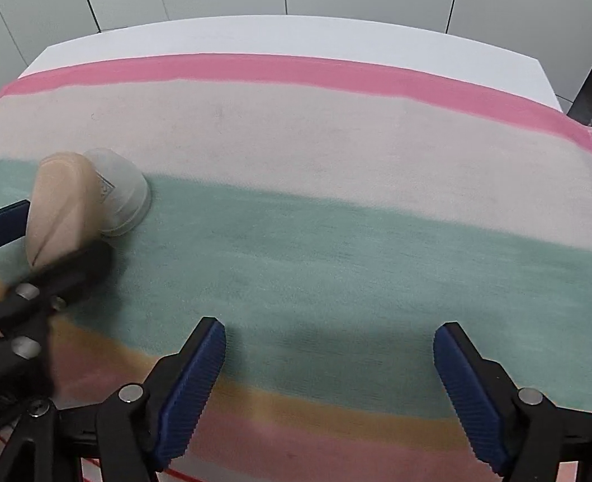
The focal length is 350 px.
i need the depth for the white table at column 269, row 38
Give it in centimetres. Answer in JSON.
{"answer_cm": 22.8}
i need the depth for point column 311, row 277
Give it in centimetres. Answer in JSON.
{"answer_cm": 13.8}
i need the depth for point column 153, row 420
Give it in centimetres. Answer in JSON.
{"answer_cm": 6.4}
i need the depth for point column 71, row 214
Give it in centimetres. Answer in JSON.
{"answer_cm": 12.2}
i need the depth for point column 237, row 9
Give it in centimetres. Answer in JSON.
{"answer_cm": 90.6}
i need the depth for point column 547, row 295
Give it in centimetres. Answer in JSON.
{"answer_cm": 12.4}
